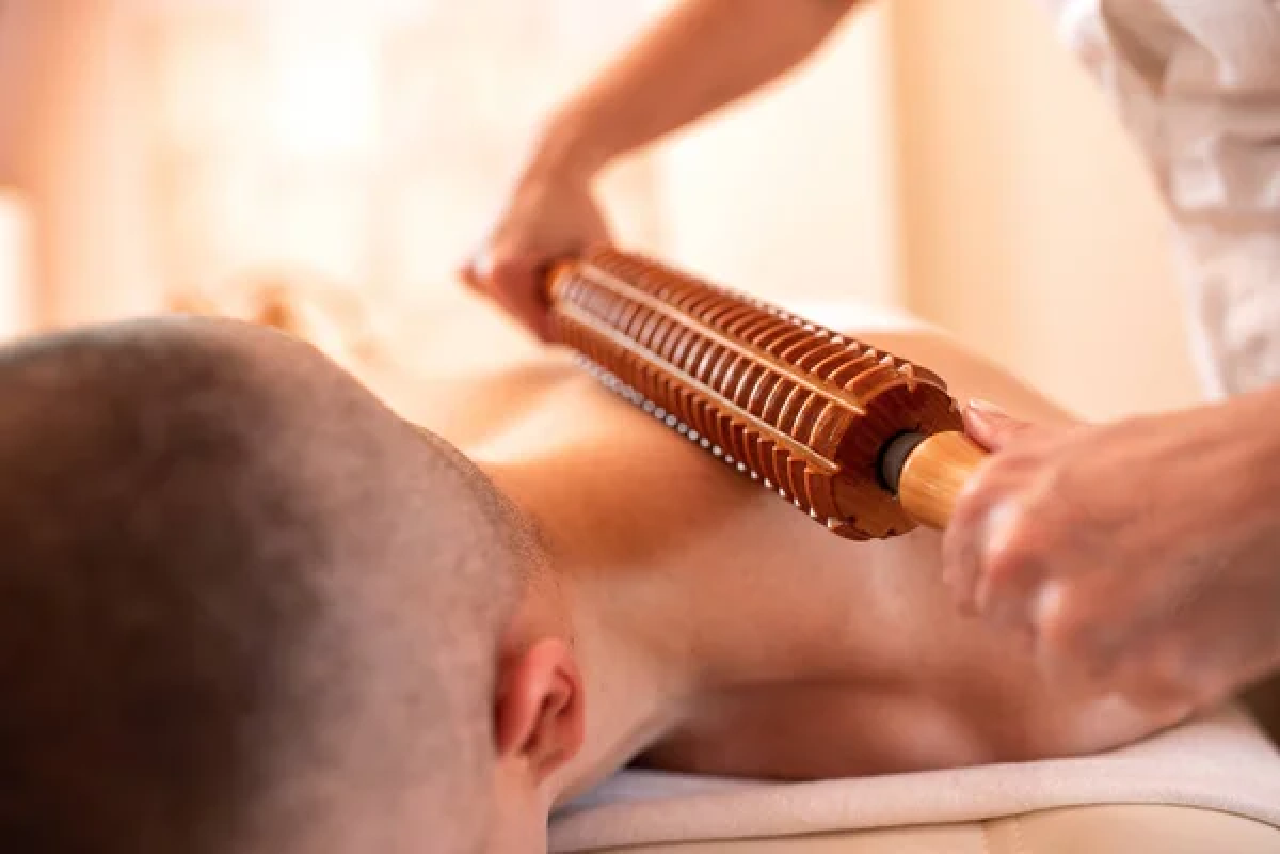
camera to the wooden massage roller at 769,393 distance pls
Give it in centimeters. 108.1
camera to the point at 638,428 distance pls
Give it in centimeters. 127.4
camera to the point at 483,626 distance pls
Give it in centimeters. 100.2
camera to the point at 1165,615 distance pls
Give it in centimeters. 88.0
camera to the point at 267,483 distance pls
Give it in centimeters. 92.4
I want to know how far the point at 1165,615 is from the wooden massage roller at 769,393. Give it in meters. 0.267
